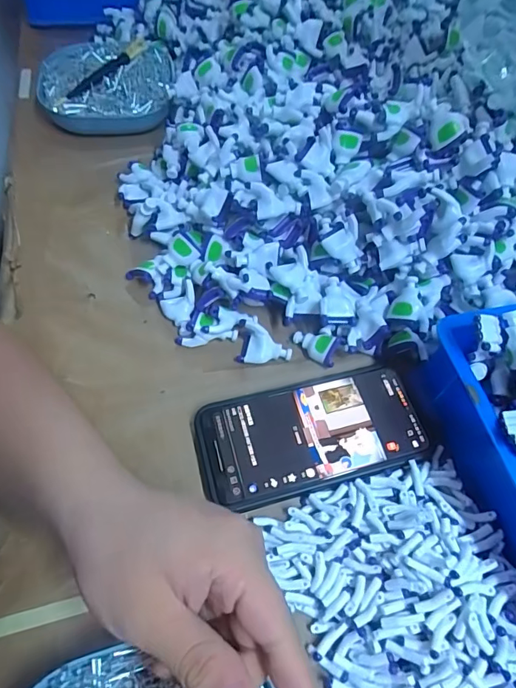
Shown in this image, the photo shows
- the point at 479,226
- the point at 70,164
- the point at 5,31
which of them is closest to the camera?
the point at 479,226

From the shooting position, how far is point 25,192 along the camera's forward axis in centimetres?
46.3

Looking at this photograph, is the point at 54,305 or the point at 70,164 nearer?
the point at 54,305

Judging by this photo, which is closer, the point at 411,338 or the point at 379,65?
the point at 411,338

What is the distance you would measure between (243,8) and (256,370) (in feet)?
1.343

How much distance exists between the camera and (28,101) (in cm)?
52.7

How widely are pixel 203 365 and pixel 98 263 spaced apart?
14.5 cm

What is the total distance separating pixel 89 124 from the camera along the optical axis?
485mm

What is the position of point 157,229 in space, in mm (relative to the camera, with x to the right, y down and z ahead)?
(-90, -103, 417)

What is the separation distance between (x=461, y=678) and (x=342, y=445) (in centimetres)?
14.2

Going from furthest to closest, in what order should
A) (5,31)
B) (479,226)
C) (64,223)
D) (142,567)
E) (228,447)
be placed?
(5,31) > (64,223) > (479,226) > (228,447) > (142,567)

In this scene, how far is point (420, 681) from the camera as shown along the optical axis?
24.5 centimetres

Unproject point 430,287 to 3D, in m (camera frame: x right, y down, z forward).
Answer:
(0.139, -0.045, 0.372)

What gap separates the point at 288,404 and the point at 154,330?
12.9cm

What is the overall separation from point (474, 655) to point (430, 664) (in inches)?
0.95

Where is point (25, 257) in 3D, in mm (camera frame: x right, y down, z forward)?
(-207, -77, 413)

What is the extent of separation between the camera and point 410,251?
35.9 centimetres

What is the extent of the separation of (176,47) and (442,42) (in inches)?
12.06

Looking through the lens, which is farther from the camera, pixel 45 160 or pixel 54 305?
pixel 45 160

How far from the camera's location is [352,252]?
0.375 meters

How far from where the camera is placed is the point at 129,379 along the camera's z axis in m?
0.357

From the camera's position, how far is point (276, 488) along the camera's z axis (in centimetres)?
30.7

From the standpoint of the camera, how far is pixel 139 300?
1.314ft
